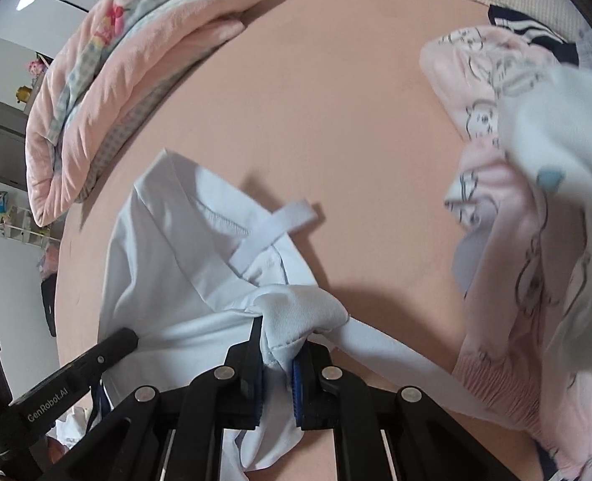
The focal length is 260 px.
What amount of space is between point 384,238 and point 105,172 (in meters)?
0.866

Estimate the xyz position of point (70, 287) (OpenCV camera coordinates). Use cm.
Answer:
(-77.2, 14.7, 63.0)

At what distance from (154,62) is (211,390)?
0.624 metres

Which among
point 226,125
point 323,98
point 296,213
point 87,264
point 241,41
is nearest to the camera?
point 296,213

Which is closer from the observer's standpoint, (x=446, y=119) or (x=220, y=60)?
(x=446, y=119)

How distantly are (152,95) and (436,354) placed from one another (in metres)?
0.745

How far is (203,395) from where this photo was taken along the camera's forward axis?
6.3 cm

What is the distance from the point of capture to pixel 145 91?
0.481 meters

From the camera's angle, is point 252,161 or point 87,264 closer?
point 252,161

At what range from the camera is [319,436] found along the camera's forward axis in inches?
5.98

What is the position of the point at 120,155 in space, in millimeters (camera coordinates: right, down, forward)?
(-502, -258, 598)

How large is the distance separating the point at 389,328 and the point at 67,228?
1.415 meters

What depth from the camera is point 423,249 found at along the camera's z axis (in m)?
0.157

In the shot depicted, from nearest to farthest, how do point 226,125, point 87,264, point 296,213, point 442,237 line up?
point 442,237 → point 296,213 → point 226,125 → point 87,264

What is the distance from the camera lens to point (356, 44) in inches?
9.40

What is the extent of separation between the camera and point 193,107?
399mm

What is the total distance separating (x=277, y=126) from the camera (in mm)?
262

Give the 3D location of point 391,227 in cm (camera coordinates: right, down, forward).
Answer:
(6.6, -0.9, 17.2)

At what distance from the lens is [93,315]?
17.15 inches

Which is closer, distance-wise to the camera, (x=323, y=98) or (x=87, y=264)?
(x=323, y=98)

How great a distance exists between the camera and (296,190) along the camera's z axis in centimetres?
22.4

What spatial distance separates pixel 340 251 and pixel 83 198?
3.287 ft

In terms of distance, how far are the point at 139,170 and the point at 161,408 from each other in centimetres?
52.5
